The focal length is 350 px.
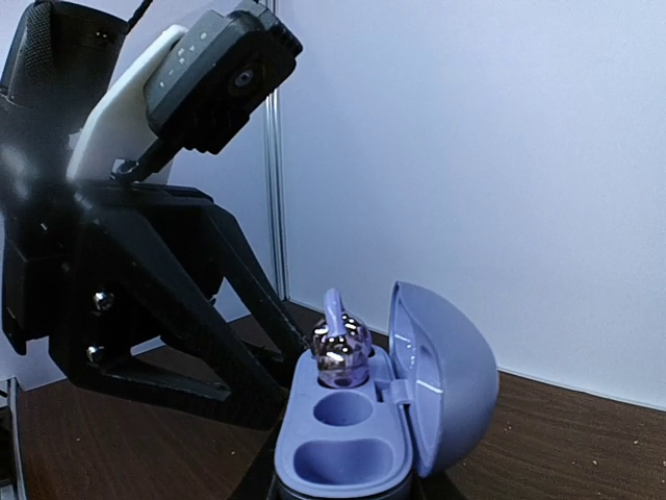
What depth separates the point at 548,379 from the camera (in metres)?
0.512

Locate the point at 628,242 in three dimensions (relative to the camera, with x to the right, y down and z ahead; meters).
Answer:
(0.439, -0.008, 0.409)

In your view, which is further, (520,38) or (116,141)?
(520,38)

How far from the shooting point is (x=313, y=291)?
0.894m

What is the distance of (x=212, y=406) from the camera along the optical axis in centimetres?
9.6

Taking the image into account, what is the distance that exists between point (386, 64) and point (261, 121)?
1.228 feet

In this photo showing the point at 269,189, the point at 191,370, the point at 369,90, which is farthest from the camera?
the point at 269,189

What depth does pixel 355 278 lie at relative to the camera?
2.594ft

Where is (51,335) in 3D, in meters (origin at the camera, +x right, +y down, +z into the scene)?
(-0.106, 0.032, 0.097)

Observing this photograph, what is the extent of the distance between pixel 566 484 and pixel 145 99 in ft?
1.680

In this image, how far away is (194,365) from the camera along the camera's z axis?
0.606 metres

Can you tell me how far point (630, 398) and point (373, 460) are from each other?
0.643 metres

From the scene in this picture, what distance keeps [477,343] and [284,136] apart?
0.868m

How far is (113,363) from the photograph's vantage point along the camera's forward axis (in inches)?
3.95

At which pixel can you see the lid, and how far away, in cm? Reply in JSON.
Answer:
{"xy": [447, 385], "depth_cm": 5.9}

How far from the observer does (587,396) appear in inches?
17.50

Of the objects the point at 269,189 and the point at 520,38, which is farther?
the point at 269,189

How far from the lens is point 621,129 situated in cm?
38.6
